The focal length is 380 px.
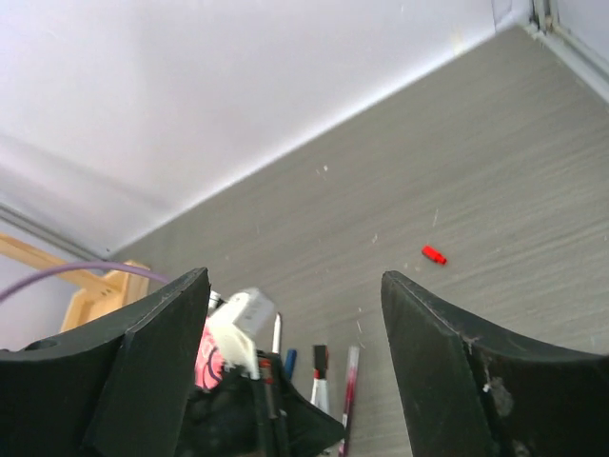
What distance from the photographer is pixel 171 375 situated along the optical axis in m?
0.11

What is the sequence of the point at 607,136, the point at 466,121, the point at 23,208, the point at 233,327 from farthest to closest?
1. the point at 23,208
2. the point at 466,121
3. the point at 607,136
4. the point at 233,327

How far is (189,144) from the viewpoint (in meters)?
0.81

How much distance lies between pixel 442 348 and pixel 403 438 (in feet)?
1.25

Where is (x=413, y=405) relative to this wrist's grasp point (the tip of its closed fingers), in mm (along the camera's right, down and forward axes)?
(36, 33, -40)

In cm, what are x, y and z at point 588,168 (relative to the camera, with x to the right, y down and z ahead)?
(34.3, -7.6, 43.8)

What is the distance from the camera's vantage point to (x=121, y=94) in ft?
2.35

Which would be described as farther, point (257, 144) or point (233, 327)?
point (257, 144)

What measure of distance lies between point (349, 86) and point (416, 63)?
0.13 meters

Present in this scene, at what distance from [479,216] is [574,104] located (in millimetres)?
199

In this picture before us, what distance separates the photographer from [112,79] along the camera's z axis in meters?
0.69

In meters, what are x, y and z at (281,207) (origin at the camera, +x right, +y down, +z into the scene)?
(-0.036, -0.050, 0.731)

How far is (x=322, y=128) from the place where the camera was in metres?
0.79

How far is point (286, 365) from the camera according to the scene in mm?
528

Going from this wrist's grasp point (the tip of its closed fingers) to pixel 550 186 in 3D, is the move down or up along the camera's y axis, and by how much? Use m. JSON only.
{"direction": "up", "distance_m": 0.075}

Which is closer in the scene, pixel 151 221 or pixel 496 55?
pixel 496 55

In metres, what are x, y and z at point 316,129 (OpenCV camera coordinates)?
(0.036, -0.219, 0.791)

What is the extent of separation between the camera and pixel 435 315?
0.10 meters

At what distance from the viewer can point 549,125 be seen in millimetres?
496

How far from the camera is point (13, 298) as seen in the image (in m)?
0.87

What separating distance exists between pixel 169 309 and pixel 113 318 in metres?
0.02

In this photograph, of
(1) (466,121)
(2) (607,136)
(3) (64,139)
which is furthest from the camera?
(3) (64,139)

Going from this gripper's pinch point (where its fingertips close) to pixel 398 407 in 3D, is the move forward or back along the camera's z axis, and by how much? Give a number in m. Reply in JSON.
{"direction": "forward", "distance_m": 0.273}

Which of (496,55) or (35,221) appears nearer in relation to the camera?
(496,55)

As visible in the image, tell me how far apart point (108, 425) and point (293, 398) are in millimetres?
280

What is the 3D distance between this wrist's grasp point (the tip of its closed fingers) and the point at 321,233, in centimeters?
48.5

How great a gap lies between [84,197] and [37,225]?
170 millimetres
